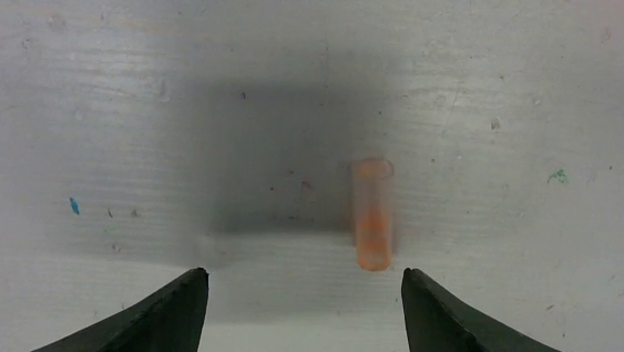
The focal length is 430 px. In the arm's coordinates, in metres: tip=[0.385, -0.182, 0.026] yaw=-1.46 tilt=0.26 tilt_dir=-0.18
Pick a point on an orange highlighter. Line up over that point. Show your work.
Orange highlighter: at (374, 172)
Where the gripper would land: (309, 257)
Gap right in the picture ≈ 0.021 m
Gap up in the picture ≈ 0.035 m
Picture right, in the arm's axes = (cos(yaw), sin(yaw)) = (cos(-1.46), sin(-1.46)) = (0.111, -0.994)
Picture up, in the arm's axes = (-sin(yaw), cos(yaw)) = (0.994, 0.111)
Move = gap right · picture right + gap up · picture up = 0.021 · (0.111, -0.994) + 0.035 · (0.994, 0.111) = (0.037, -0.017) m
Goal = tip + move = (0.385, -0.182) + (0.037, -0.017) = (0.422, -0.199) m
Length of the move = √(0.037² + (-0.017)²) = 0.041 m
Lined up before moving (within 0.02 m)? 0.041 ≥ 0.02, so no
